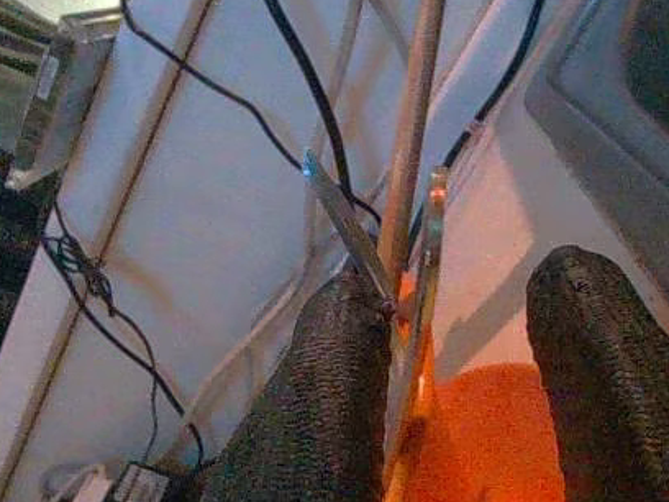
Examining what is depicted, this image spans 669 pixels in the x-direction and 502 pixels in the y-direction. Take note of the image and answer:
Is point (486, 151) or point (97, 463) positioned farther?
point (97, 463)

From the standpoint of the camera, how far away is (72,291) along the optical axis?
514mm

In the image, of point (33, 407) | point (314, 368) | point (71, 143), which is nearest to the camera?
point (314, 368)

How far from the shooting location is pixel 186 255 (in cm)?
50.9

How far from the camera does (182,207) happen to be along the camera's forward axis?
1.614 feet

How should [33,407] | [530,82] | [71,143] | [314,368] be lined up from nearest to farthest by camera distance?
[314,368] < [530,82] < [71,143] < [33,407]

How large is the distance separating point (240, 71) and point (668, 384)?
1.344 feet

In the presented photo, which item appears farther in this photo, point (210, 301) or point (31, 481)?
point (31, 481)

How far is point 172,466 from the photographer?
1.942ft

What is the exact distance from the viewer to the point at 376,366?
7.9 cm

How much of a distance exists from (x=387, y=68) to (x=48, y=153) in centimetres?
22.5

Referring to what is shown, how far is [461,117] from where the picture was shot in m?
0.44

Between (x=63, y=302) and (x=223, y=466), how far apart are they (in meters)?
0.49

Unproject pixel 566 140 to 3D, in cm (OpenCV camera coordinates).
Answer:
(10.4, -5.0, 29.0)

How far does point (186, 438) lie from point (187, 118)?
278 millimetres

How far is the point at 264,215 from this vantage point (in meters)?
0.49

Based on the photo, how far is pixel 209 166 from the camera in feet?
1.56

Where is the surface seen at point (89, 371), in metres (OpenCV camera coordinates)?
(-0.199, 0.099, 0.568)

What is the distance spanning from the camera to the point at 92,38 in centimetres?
42.0

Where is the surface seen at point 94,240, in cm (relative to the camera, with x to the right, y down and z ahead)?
(-17.0, -0.7, 49.7)

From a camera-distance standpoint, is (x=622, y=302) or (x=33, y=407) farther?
(x=33, y=407)

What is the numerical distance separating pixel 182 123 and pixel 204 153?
24 mm

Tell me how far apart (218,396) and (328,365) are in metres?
0.51
